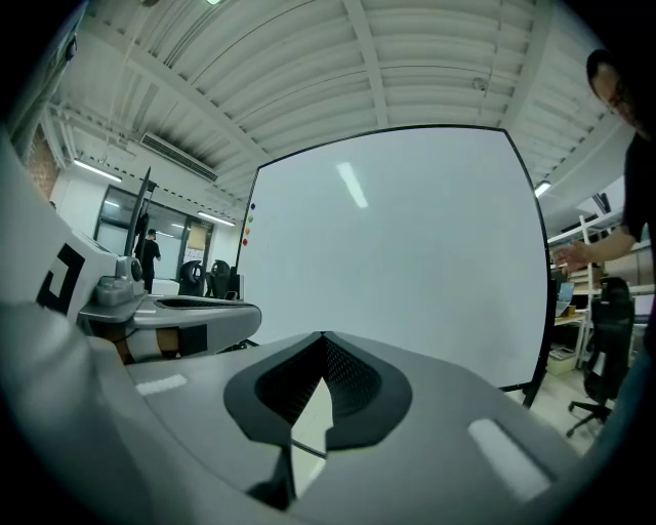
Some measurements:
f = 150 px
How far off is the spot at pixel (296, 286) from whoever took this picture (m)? 0.519 metres from the camera.
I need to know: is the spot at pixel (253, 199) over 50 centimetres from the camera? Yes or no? yes
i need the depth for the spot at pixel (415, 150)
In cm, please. 41.8 centimetres.
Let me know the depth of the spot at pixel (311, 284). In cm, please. Around 49.8 centimetres.
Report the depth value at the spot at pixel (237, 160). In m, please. It's 2.061 metres away.
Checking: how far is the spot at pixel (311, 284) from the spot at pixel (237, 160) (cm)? That's roughly 265.4 centimetres.
